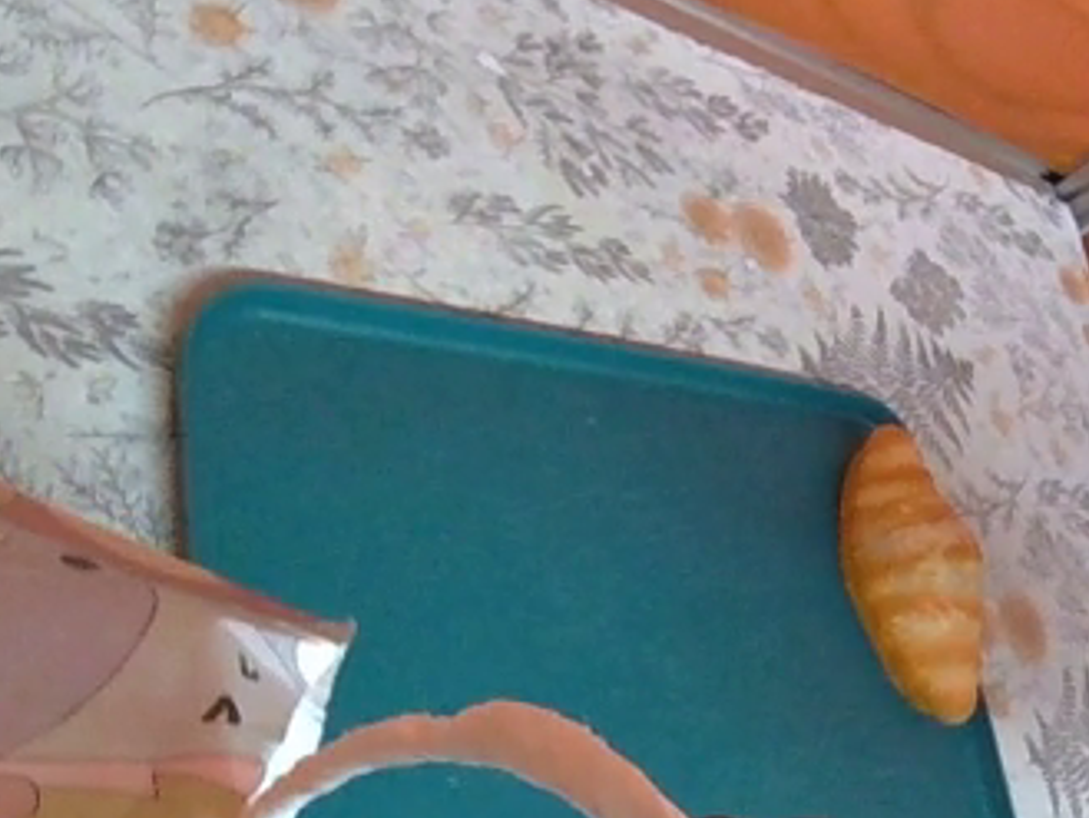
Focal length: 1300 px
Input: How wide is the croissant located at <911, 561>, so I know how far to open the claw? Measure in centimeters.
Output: 6.3 centimeters.
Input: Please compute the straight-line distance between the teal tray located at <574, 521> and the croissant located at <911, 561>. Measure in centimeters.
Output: 16.2 centimeters.
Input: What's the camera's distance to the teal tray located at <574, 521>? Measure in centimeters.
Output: 50.9 centimeters.
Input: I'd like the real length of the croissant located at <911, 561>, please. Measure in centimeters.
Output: 12.7 centimeters.
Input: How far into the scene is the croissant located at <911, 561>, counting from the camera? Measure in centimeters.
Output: 58.3 centimeters.
